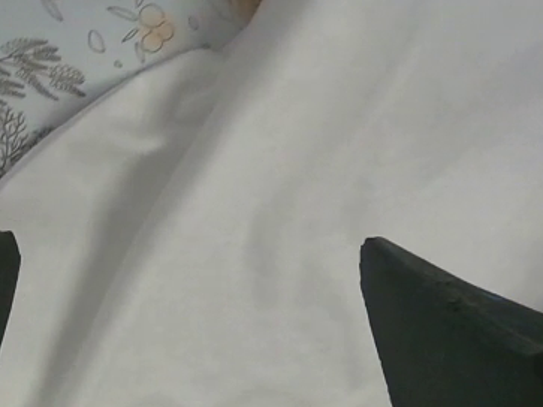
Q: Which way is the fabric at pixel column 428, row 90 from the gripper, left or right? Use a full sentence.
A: Aligning the TCP with the fabric at pixel column 428, row 90 requires a shift to the right.
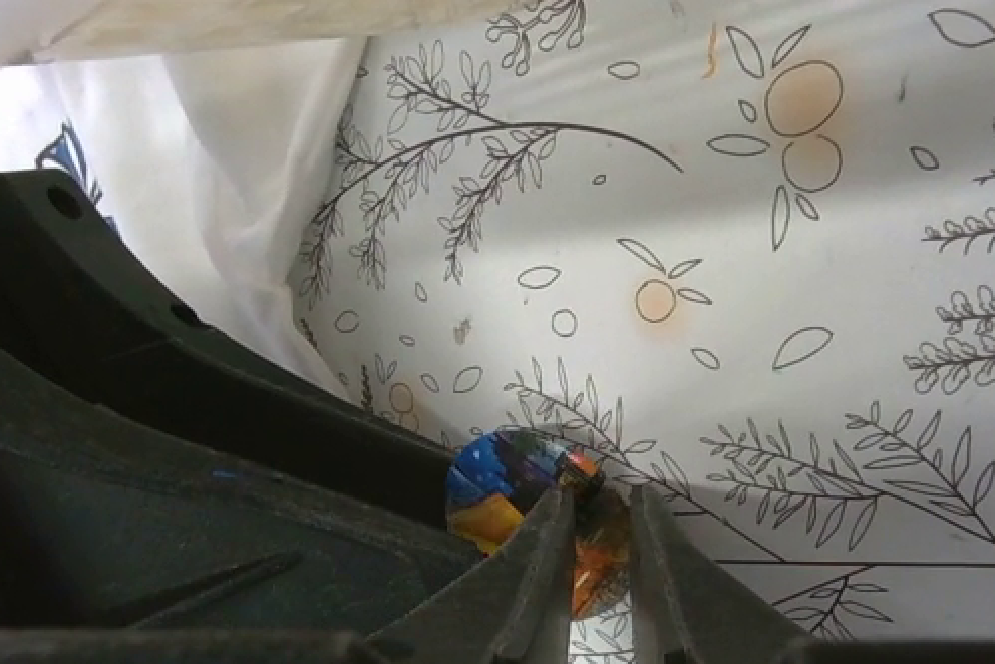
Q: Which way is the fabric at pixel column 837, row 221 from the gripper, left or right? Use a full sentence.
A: Aligning the TCP with the fabric at pixel column 837, row 221 requires a shift to the right.
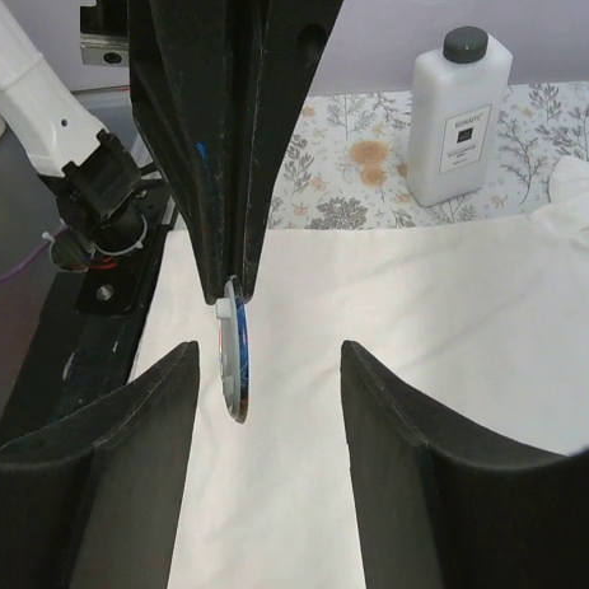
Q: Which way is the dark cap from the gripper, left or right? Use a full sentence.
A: Aligning the TCP with the dark cap requires a shift to the right.
